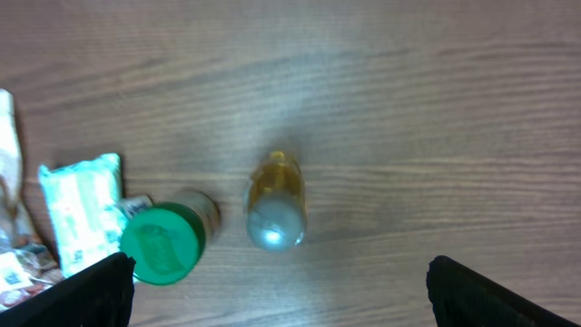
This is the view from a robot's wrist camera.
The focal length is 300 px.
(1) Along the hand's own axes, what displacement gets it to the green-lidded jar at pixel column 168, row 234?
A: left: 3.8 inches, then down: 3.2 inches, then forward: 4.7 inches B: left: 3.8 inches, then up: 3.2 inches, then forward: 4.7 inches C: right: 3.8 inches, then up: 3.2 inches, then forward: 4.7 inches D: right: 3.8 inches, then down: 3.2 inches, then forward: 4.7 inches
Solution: A
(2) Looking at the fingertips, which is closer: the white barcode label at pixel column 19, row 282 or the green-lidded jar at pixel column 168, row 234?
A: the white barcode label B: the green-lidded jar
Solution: B
